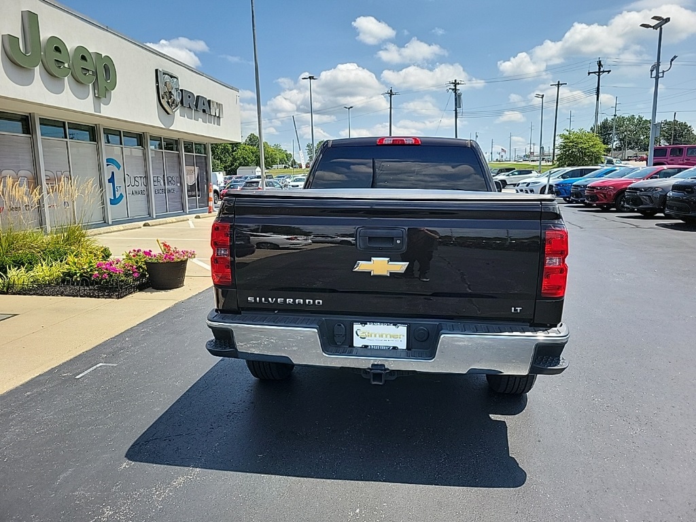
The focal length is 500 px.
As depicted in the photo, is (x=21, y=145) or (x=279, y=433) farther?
(x=21, y=145)

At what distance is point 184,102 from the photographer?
17.2 metres

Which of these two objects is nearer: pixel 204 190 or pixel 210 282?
pixel 210 282

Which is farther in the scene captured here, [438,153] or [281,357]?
[438,153]

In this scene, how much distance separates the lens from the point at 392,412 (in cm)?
368

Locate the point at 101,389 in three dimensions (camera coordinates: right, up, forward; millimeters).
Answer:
(-2030, -1061, 4109)

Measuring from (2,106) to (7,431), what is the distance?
419 inches

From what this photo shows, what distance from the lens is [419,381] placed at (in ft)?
13.9

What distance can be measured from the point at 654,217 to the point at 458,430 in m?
17.0

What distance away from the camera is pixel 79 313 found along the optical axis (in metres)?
6.25

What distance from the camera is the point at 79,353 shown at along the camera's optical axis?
16.1 ft

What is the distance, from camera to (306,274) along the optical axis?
122 inches

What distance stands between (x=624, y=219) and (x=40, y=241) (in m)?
16.8

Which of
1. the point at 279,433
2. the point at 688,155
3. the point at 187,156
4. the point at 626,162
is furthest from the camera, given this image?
the point at 626,162

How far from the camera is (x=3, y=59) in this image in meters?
9.63

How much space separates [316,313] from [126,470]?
146 centimetres

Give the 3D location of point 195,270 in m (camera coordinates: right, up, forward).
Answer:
(-2.79, -0.17, 9.12)

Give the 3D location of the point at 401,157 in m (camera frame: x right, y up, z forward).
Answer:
(0.52, 1.01, 4.84)

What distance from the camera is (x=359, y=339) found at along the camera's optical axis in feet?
10.0

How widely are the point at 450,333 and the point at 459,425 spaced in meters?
0.99

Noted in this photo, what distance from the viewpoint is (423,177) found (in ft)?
15.7

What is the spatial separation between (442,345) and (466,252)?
0.56 m

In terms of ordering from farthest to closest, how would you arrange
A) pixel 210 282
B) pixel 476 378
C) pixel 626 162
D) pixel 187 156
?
pixel 626 162
pixel 187 156
pixel 210 282
pixel 476 378
